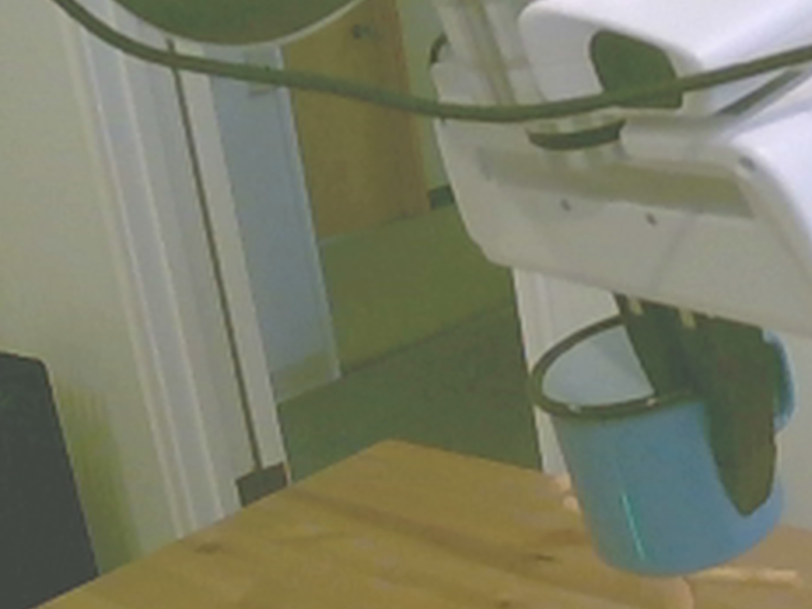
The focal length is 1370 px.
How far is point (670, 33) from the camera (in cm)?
37.2
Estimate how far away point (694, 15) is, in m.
0.374
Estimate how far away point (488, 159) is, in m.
0.506
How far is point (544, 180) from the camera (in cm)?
47.9
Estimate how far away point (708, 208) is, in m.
0.417
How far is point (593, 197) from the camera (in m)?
0.461
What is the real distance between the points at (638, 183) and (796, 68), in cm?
7.4
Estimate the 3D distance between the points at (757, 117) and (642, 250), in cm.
9.2
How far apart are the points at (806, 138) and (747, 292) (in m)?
0.064
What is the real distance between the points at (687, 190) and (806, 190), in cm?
5.7
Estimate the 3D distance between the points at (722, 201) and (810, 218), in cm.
3.8
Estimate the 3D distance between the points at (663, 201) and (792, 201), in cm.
6.4
